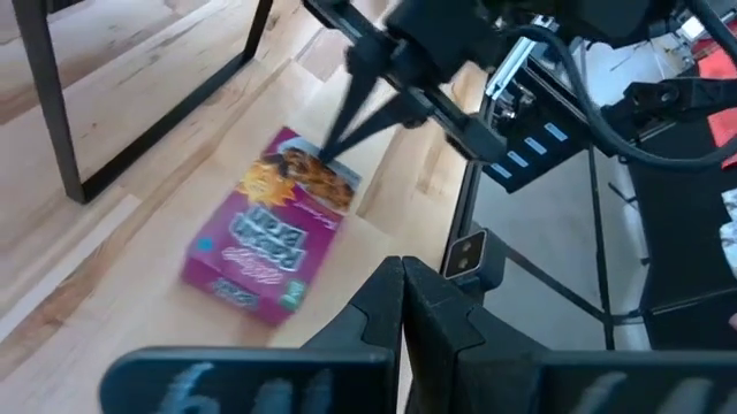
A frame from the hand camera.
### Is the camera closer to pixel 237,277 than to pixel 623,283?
yes

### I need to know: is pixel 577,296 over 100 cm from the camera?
yes

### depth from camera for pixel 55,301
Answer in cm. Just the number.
19.9

